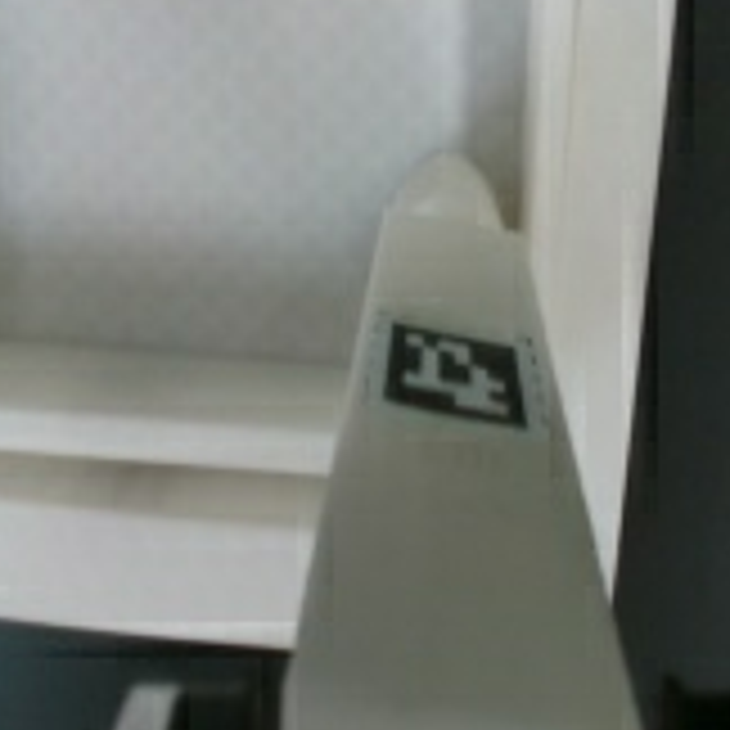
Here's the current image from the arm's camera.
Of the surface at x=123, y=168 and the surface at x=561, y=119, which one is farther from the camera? the surface at x=123, y=168
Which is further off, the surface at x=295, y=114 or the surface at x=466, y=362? the surface at x=295, y=114
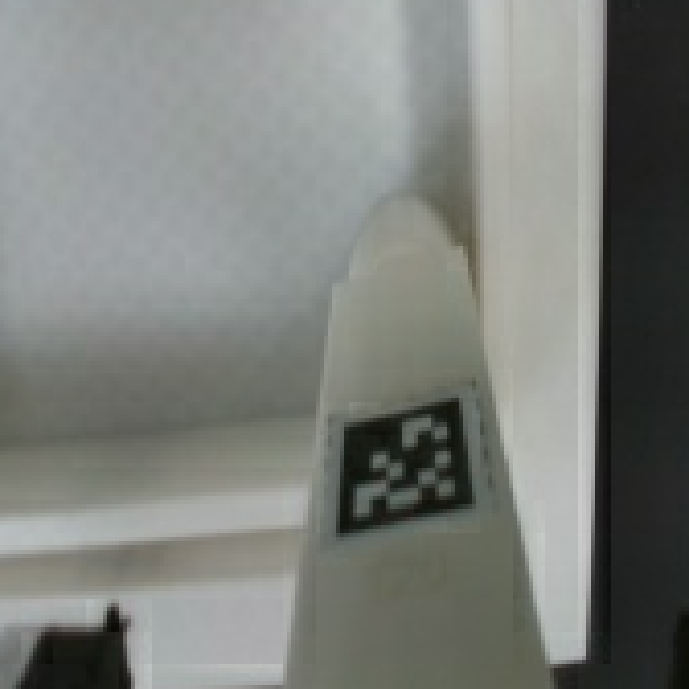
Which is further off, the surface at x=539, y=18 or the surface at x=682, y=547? the surface at x=682, y=547
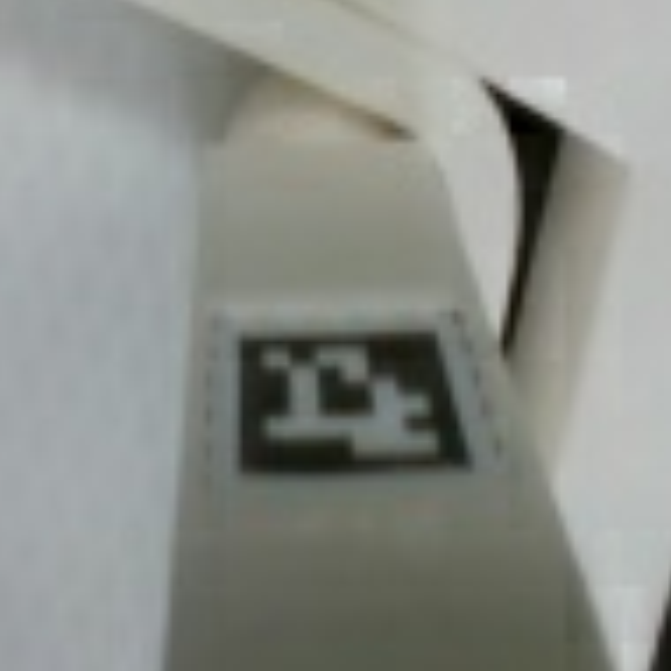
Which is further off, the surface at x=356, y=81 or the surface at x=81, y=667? the surface at x=81, y=667
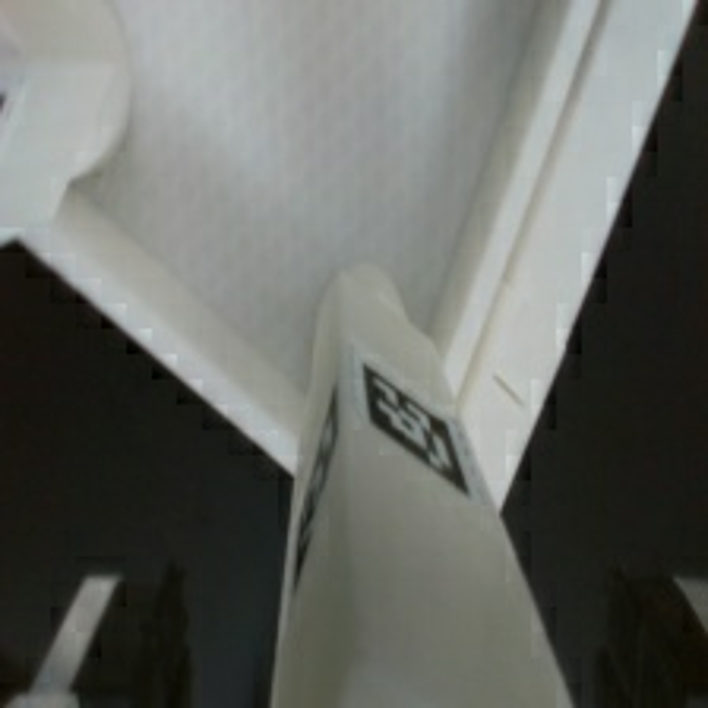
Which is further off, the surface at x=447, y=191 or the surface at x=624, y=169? the surface at x=447, y=191
